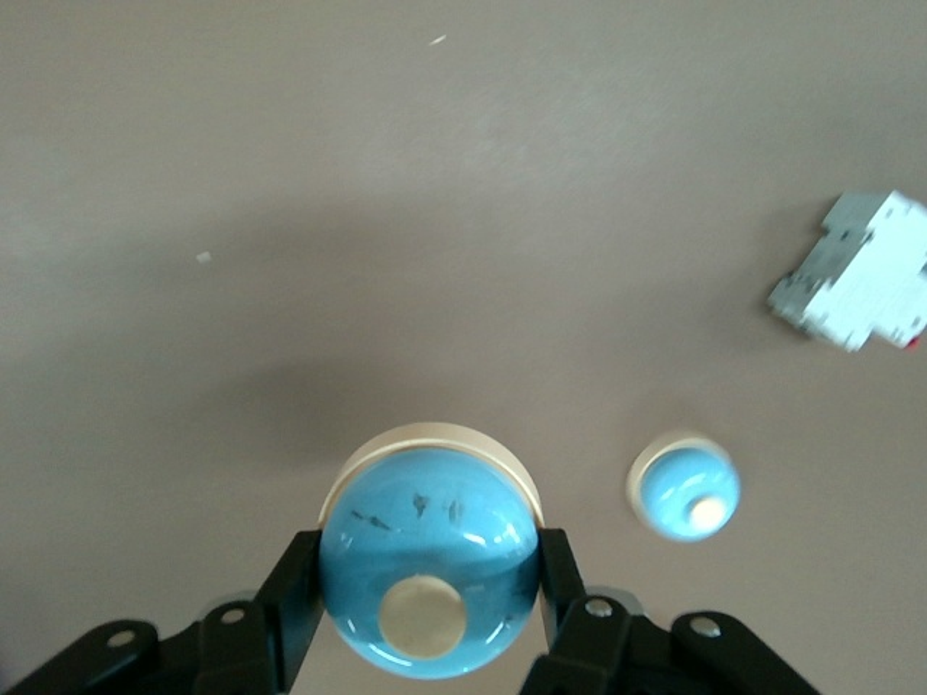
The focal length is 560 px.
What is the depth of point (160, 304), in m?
0.307
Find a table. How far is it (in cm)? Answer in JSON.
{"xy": [435, 261], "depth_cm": 31.2}
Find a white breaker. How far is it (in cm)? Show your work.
Position in the image: (855, 275)
Edges: (846, 193), (846, 349)
Span in the image = 349 - 193 = 156 px
Real span ≈ 8.9 cm
Depth = focal length × real span / span in the image = 560 × 8.9 / 156 = 31.9 cm
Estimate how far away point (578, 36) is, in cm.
28.7
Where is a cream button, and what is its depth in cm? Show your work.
Position in the image: (423, 620)
Edges: (380, 617), (465, 617)
Span in the image = 465 - 380 = 85 px
Real span ≈ 1.9 cm
Depth = focal length × real span / span in the image = 560 × 1.9 / 85 = 12.5 cm
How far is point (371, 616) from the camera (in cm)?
12.9
